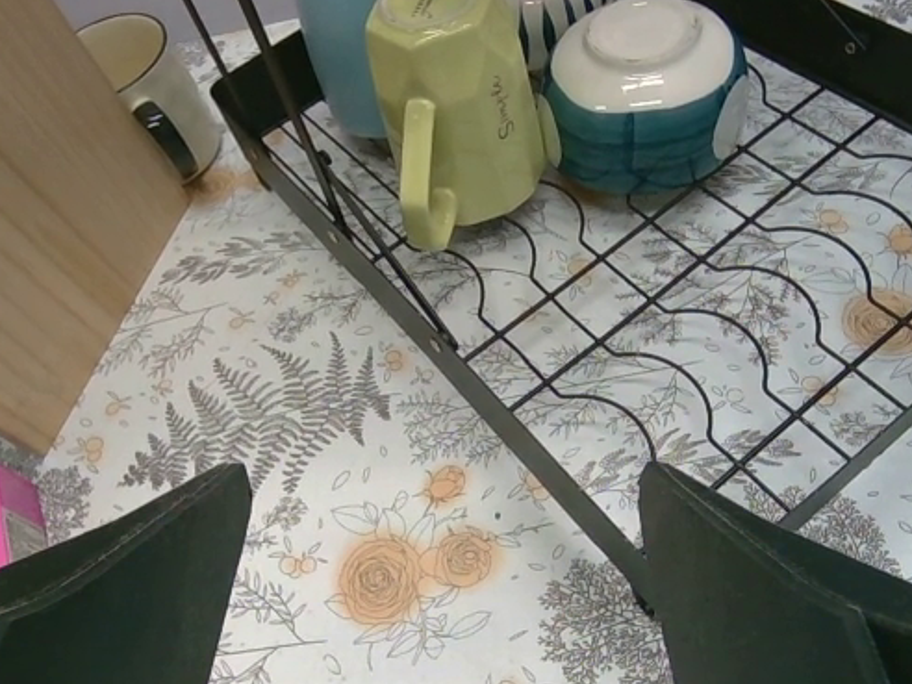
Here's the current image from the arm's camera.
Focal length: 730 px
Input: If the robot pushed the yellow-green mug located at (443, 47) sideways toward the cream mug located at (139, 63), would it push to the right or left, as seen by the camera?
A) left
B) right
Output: A
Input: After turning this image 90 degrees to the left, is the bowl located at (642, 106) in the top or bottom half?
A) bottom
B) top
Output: B
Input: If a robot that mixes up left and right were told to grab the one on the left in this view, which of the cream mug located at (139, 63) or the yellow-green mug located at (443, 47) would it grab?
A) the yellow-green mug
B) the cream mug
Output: A
